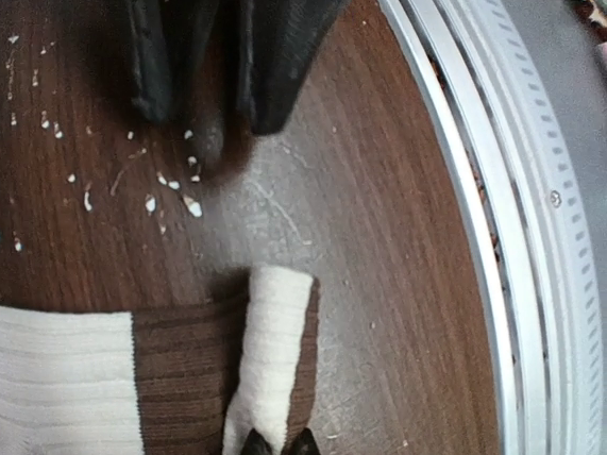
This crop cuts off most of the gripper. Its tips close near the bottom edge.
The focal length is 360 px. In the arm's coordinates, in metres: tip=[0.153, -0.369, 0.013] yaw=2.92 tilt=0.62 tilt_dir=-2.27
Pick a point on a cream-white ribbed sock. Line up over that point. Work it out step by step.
Cream-white ribbed sock: at (280, 290)
Going straight down, the gripper lands at: (279, 444)
Gap right in the picture ≈ -0.005 m
Gap up in the picture ≈ 0.045 m
Picture right, in the arm's axes = (cos(yaw), sin(yaw)) = (cos(2.92), sin(2.92)) = (-0.976, 0.220)
Picture up, in the arm's axes = (-sin(yaw), cos(yaw)) = (-0.220, -0.976)
Move = gap right × picture right + gap up × picture up = -0.005 × (-0.976, 0.220) + 0.045 × (-0.220, -0.976) = (-0.005, -0.045) m
Target = tip + move = (0.153, -0.369) + (-0.005, -0.045) = (0.148, -0.414) m
Length of the move = √((-0.005)² + (-0.045)²) = 0.045 m
Already lined up (within 0.02 m)? 0.045 ≥ 0.02, so no
